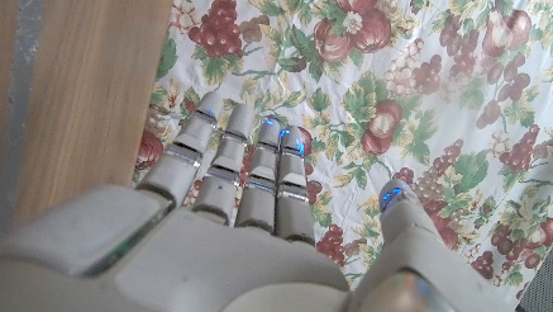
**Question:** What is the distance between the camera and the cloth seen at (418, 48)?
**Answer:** 46.6 centimeters

